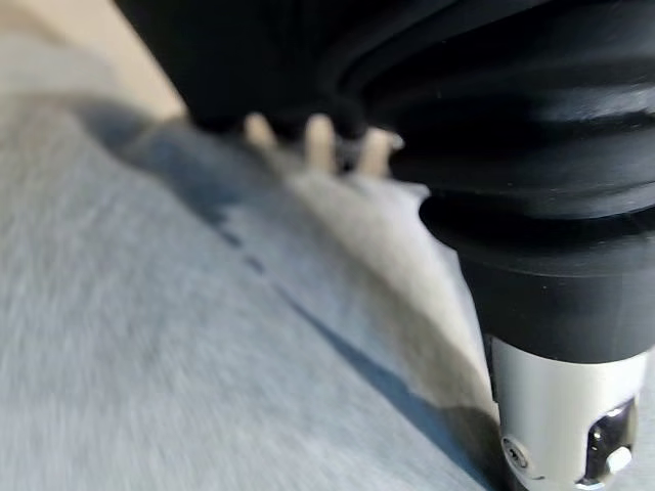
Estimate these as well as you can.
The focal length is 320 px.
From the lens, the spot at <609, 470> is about 112 millimeters away.
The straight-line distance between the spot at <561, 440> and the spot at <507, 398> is 19 millimeters.
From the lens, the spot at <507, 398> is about 113 millimeters away.
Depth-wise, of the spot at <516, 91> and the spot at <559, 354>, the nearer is the spot at <516, 91>.
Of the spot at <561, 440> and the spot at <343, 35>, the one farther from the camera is the spot at <561, 440>.
